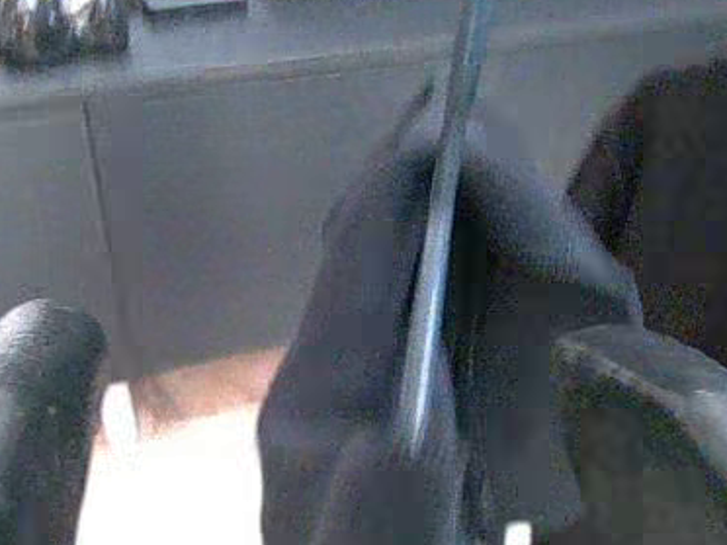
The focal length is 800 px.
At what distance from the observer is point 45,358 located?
80 mm

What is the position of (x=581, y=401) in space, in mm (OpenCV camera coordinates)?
(25, 15, 96)

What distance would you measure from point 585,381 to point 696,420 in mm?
20

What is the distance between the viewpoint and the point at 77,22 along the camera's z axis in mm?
628

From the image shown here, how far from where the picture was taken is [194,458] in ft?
3.323

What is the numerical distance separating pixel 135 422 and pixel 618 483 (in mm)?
1016

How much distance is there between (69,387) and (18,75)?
0.594m

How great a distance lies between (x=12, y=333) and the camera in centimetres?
8.5

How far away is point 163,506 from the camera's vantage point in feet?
3.115

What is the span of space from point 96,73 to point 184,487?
0.566 m

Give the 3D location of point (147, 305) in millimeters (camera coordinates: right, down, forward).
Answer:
(-210, 32, 746)

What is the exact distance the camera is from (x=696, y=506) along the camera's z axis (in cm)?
7.3

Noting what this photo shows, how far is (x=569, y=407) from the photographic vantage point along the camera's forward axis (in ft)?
0.327

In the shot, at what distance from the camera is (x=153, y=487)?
97.0 cm

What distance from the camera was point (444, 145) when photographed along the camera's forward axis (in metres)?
0.127

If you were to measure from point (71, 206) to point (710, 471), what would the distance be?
644 mm

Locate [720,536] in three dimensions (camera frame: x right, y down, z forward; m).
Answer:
(0.030, 0.023, 0.070)
